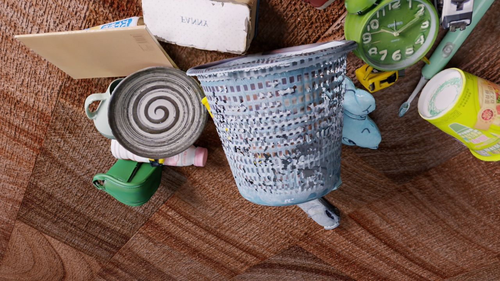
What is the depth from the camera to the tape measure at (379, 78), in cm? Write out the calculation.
Edges: (355, 70), (397, 80)
True span across the line of sight ~ 6.5 cm
Span in the image = sqrt((397 - 355)**2 + (80 - 70)**2) = 43 px
Focal length ~ 360 px
Depth = focal length * true span / span in the image = 360 * 6.5 / 43 = 54.4 cm
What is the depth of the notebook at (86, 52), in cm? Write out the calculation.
Edges: (15, 36), (176, 67)
True span across the line of sight ~ 27.5 cm
Span in the image = sqrt((176 - 15)**2 + (67 - 36)**2) = 164 px
Depth = focal length * true span / span in the image = 360 * 27.5 / 164 = 60.4 cm
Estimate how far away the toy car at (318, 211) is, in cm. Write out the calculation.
Edges: (306, 202), (337, 226)
True span across the line of sight ~ 8.9 cm
Span in the image = sqrt((337 - 306)**2 + (226 - 202)**2) = 39 px
Depth = focal length * true span / span in the image = 360 * 8.9 / 39 = 82.2 cm
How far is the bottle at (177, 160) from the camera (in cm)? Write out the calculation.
Edges: (111, 151), (207, 157)
True span across the line of sight ~ 20.5 cm
Span in the image = sqrt((207 - 111)**2 + (157 - 151)**2) = 96 px
Depth = focal length * true span / span in the image = 360 * 20.5 / 96 = 76.9 cm
